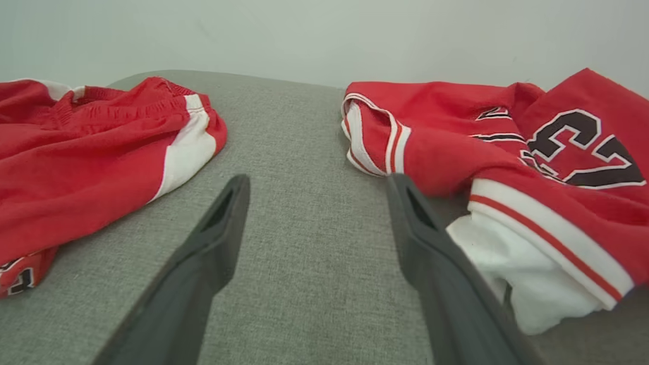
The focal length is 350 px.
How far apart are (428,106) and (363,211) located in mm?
132

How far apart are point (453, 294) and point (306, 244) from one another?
0.465 feet

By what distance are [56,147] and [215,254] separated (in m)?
0.183

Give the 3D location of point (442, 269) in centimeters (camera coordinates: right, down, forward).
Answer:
(2.5, 1.8, 7.5)

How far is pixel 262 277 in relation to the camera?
18.9cm

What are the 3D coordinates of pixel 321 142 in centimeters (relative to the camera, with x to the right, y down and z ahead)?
(-0.3, -3.4, 29.3)

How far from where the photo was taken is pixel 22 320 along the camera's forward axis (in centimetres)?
16.1

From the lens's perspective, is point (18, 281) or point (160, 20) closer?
point (18, 281)

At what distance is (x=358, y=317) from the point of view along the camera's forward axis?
17.9cm

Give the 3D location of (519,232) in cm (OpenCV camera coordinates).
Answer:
(9.0, 2.3, 16.4)

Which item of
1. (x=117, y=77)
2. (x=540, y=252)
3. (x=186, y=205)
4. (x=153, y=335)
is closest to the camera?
(x=153, y=335)

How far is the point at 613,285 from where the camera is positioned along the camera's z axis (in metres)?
0.150

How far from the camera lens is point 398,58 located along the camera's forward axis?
0.548m

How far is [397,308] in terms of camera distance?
7.27 inches

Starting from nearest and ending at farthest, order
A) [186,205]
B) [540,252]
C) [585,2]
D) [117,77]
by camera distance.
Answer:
[540,252], [186,205], [585,2], [117,77]

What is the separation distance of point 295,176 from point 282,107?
12.0 cm

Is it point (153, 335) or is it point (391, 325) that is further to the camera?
point (391, 325)

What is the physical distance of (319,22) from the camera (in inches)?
20.71

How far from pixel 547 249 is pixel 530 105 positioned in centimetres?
19.3

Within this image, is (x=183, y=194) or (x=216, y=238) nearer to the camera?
(x=216, y=238)

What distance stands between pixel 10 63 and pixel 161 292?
81.6 cm

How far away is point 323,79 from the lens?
0.576m

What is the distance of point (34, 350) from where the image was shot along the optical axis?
153mm
